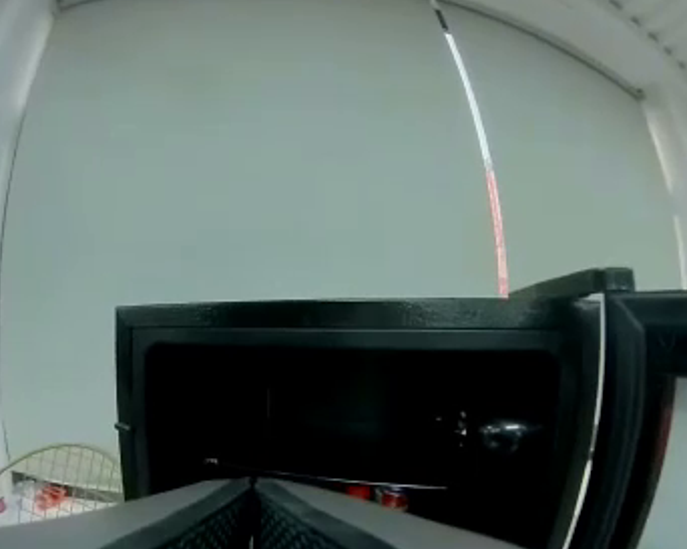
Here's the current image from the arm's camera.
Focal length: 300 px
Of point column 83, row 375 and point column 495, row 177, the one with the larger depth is point column 495, row 177.
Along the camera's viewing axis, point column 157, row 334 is 21 centimetres out.
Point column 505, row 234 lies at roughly 109 centimetres from the camera.
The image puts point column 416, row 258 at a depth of 98 centimetres.
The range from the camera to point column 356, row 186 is 96 centimetres.
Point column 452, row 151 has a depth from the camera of 109 centimetres.
